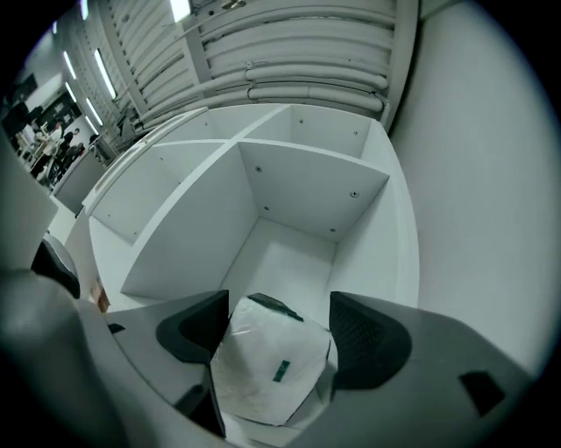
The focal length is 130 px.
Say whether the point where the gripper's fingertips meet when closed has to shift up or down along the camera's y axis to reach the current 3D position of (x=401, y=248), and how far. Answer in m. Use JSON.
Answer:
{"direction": "up", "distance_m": 0.031}

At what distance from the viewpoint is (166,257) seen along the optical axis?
15.5cm

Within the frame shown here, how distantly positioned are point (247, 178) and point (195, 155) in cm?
16.4

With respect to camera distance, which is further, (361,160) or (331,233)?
(331,233)

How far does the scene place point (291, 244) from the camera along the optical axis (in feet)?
1.211

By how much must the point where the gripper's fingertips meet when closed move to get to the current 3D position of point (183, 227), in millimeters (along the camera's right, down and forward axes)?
(-135, -51, 68)

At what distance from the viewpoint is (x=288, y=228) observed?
390 mm

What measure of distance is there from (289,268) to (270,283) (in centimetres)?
6.3

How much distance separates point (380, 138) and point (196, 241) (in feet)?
1.430

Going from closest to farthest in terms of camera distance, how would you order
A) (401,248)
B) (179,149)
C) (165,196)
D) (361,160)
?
1. (401,248)
2. (361,160)
3. (179,149)
4. (165,196)

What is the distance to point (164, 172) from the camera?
0.410 m

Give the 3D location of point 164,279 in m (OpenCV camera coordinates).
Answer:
(-0.174, 0.082, 0.158)

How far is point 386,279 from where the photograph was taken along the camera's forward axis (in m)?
0.106

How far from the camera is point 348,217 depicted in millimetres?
257

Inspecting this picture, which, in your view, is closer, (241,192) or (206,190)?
(206,190)

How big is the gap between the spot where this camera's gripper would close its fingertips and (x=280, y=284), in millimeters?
235

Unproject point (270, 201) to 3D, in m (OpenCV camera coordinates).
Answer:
(-0.019, -0.062, 0.327)

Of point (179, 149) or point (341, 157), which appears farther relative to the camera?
point (179, 149)

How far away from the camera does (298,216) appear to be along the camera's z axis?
33.2 centimetres

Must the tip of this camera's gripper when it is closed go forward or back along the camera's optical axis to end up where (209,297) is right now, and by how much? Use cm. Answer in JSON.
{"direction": "back", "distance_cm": 4.0}

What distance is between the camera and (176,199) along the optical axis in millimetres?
153

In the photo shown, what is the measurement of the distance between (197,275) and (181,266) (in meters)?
0.053

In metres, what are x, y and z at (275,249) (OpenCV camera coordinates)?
(-0.007, 0.066, 0.365)

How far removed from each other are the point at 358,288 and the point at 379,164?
0.224 m

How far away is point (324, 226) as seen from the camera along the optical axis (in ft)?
1.040

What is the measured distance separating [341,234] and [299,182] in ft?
0.575

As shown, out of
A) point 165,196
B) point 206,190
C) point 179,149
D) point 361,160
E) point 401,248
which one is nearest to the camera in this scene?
point 401,248
